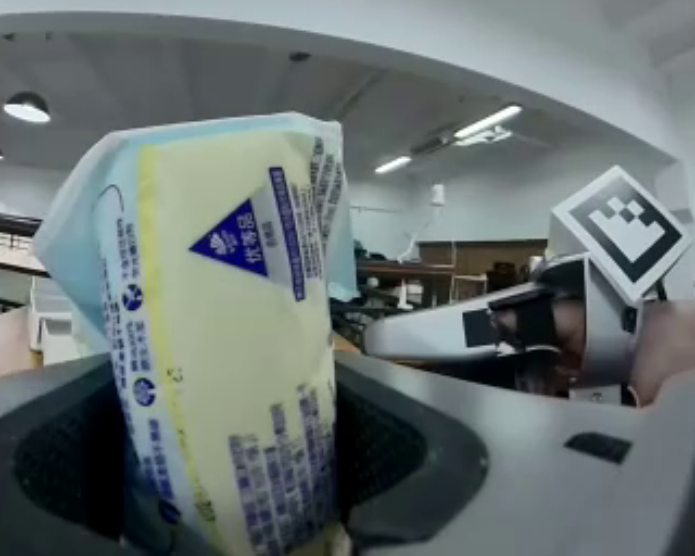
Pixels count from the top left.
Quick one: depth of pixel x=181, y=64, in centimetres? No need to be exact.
Roughly 362 centimetres.
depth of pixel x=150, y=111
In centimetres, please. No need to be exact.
Roughly 470 centimetres.
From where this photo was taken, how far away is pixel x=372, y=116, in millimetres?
Roughly 5418 millimetres.
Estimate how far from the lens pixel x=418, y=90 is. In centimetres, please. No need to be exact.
Roughly 453 centimetres.
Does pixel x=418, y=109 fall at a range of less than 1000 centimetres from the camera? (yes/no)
Yes.
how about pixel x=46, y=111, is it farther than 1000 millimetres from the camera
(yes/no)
Yes.
